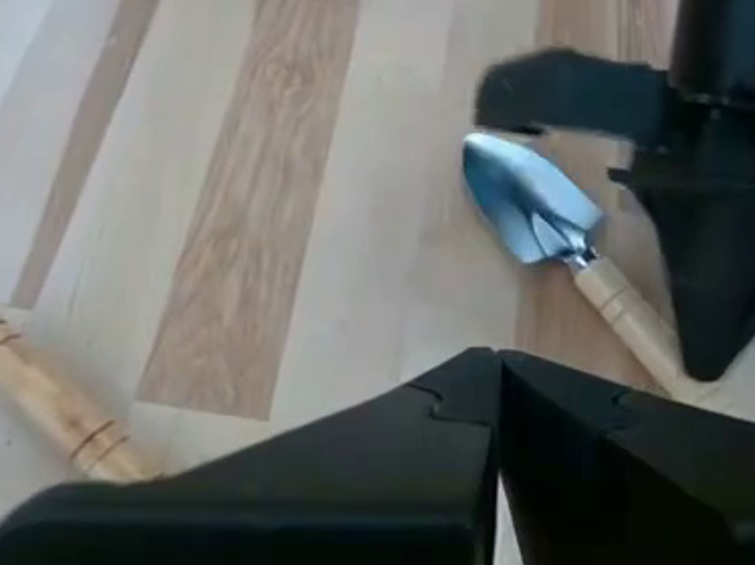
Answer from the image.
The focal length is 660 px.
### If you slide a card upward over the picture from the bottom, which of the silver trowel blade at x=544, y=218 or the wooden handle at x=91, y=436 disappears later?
The silver trowel blade.

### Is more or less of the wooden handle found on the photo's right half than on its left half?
Less.

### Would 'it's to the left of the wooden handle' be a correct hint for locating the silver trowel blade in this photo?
No.

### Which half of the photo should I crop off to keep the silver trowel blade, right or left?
Left.

